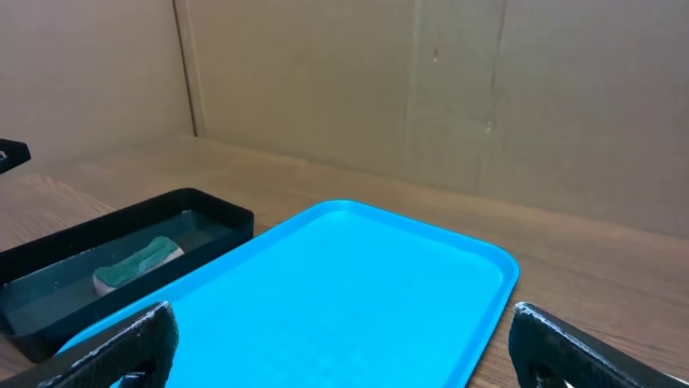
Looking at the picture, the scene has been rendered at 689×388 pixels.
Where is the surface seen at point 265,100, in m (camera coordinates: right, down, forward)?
(-0.183, -0.222, 0.841)

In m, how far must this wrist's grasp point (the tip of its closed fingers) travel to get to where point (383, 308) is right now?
0.279

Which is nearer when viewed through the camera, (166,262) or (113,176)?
(166,262)

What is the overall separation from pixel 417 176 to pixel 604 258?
32.2cm

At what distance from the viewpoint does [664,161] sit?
454 mm

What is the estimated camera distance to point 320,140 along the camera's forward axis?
2.567ft

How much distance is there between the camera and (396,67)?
62.3 centimetres

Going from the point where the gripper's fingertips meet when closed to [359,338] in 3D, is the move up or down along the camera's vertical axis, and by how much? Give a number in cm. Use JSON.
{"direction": "down", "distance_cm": 10.0}

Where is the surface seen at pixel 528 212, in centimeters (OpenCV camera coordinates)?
(29.3, 3.1, 54.5)

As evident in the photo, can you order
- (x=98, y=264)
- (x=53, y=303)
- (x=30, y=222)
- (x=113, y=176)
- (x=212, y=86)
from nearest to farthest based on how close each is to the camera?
(x=53, y=303)
(x=98, y=264)
(x=30, y=222)
(x=113, y=176)
(x=212, y=86)

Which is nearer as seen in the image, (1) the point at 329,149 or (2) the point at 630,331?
(2) the point at 630,331

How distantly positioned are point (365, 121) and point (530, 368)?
0.640 metres

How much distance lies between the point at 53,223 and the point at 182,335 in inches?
15.39

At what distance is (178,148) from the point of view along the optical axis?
92.8 centimetres

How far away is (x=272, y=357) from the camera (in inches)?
12.01

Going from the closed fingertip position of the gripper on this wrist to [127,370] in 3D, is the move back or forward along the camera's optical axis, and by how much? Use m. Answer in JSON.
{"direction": "back", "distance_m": 0.020}

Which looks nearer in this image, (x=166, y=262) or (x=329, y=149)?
(x=166, y=262)

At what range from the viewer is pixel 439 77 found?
1.923 feet

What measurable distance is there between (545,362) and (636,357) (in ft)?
1.045

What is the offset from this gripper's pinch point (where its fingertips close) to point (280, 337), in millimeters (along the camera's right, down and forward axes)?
(-57, 101, 230)

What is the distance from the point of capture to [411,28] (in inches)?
23.06

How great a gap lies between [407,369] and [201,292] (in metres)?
0.234

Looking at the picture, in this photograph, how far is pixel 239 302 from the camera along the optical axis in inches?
14.62

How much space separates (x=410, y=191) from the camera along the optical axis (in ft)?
2.088

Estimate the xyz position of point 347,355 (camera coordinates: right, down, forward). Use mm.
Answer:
(5, 142, 305)

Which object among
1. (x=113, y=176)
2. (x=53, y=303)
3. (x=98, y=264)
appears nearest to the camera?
(x=53, y=303)

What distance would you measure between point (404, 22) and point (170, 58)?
703 mm
